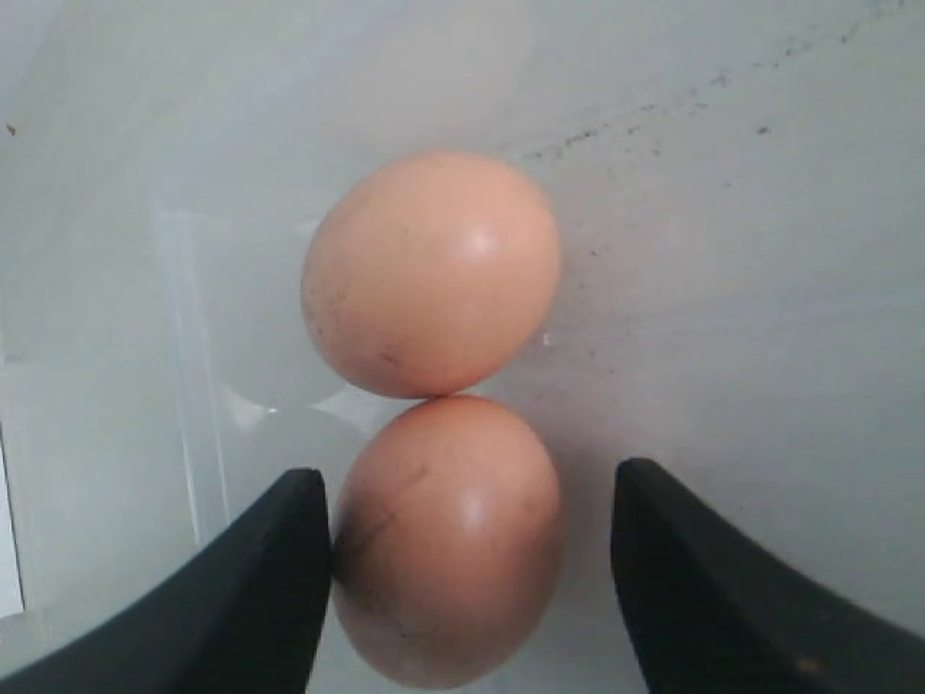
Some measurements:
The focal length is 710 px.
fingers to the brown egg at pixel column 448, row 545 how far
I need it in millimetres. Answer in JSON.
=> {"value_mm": 14}
